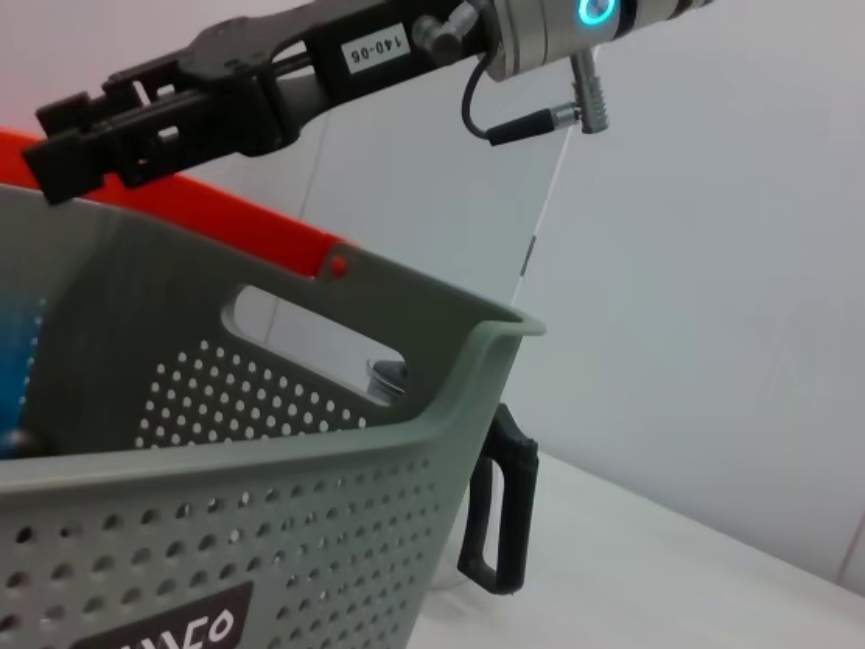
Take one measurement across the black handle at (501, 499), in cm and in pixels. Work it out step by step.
Actual size ≈ 10.0 cm
Endpoints: (488, 590), (514, 420)
Apparent size = √((514 − 488)² + (590 − 420)²) = 172 px
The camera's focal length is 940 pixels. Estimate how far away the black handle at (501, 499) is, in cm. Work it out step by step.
Distance = focal length × actual size / apparent size = 940 × 10.0 / 172 = 54.7 cm
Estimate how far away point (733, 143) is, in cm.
89.9
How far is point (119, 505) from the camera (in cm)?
20.9
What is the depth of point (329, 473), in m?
0.275
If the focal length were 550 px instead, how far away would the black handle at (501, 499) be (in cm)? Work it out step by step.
Distance = focal length × actual size / apparent size = 550 × 10.0 / 172 = 32.0 cm
